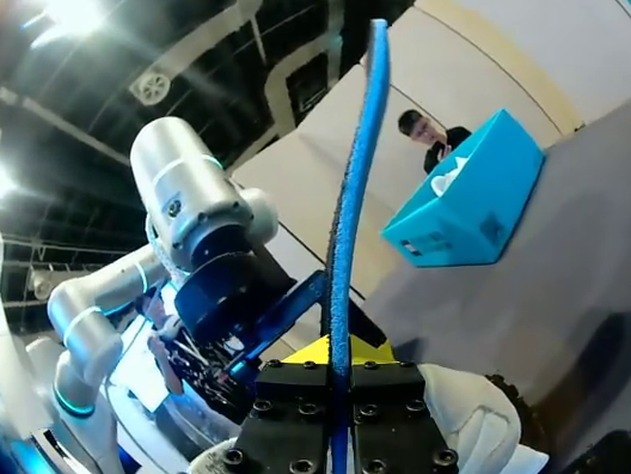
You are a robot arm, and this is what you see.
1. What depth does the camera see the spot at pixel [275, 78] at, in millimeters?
4393 mm
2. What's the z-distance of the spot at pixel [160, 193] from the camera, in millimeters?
204 mm
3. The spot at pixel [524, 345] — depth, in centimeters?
16.6 cm
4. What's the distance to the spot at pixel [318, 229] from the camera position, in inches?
68.0 in
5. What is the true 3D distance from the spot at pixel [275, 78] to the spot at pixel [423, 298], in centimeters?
528.5 cm
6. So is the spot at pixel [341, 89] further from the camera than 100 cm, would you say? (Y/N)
Y
